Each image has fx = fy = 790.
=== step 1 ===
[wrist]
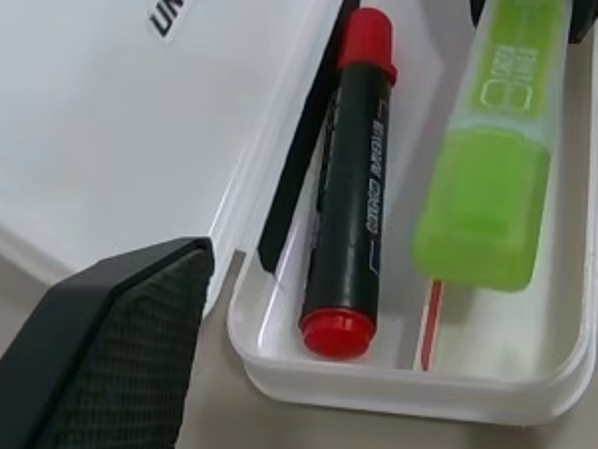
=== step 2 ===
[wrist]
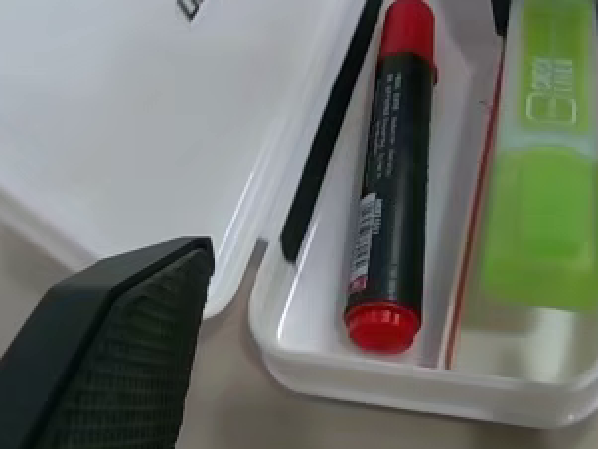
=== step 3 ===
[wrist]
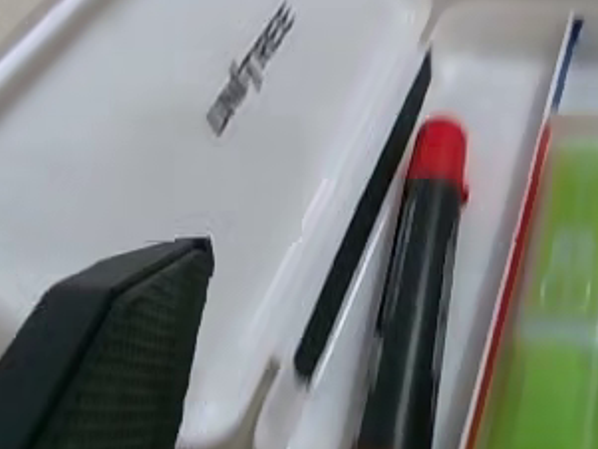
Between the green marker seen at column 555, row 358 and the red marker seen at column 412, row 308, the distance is 3.8 centimetres.
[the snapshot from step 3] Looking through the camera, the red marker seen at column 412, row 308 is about 20.0 centimetres away.
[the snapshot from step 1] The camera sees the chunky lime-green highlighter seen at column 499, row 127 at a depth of 18.6 centimetres.
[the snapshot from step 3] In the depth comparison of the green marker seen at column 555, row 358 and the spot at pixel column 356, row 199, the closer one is the green marker seen at column 555, row 358.
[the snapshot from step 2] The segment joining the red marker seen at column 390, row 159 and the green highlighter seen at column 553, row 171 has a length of 5.7 centimetres.
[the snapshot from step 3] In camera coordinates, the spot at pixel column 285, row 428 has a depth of 19.1 centimetres.
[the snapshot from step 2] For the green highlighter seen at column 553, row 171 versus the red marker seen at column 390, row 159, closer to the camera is the green highlighter.
